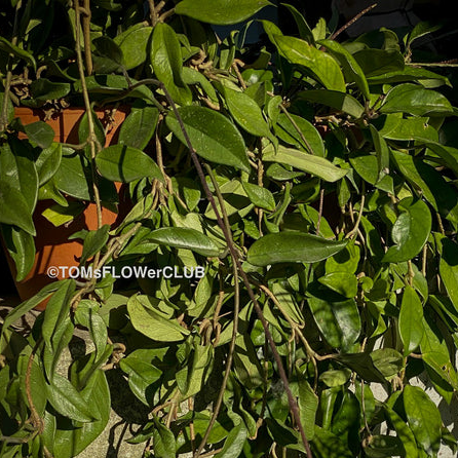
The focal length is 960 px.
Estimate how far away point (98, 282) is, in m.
0.663
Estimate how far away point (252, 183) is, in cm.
70.0
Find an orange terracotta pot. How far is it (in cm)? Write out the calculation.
Location: (49, 233)
Edge pixels: (41, 307), (82, 110)
Span in the image = √((82 − 41)² + (307 − 110)²) = 201 px
Physical span ≈ 15.1 cm
Depth = focal length × physical span ÷ span in the image = 960 × 15.1 ÷ 201 = 72.1 cm
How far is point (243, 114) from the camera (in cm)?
67.1
